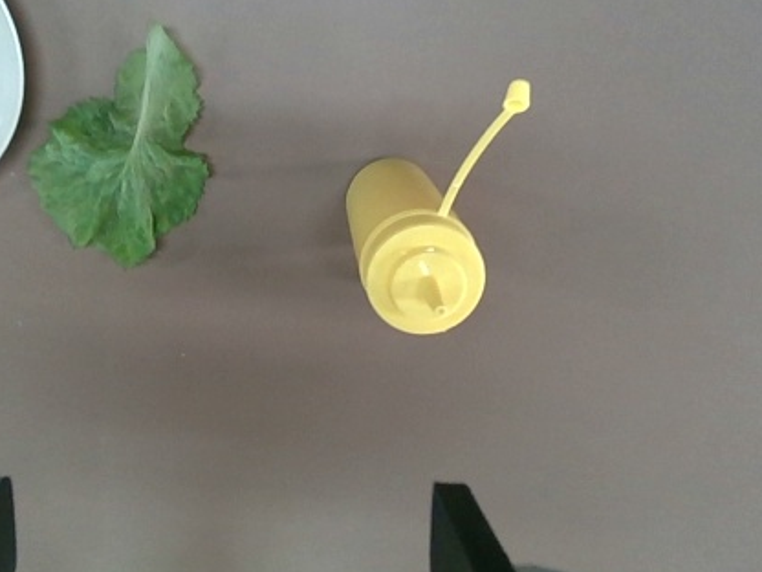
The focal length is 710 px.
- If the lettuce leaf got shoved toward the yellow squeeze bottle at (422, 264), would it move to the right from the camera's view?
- yes
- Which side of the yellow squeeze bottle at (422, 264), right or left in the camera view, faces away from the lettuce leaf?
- right
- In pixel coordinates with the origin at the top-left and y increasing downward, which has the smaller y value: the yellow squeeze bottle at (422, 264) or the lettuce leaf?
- the lettuce leaf
